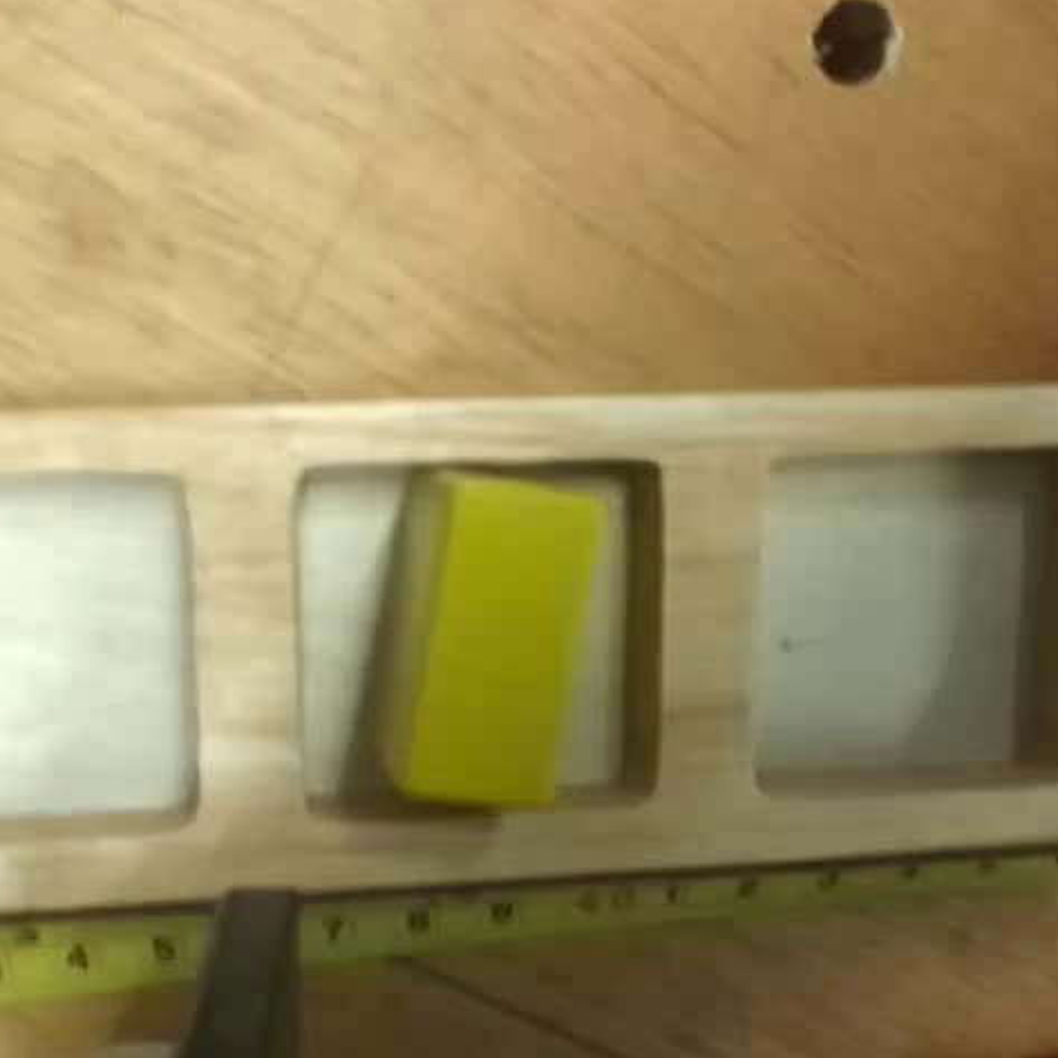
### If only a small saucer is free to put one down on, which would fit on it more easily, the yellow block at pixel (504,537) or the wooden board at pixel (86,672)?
the yellow block

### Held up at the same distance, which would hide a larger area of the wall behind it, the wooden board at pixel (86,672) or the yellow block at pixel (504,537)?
the wooden board

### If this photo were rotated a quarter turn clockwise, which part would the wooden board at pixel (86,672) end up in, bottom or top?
top

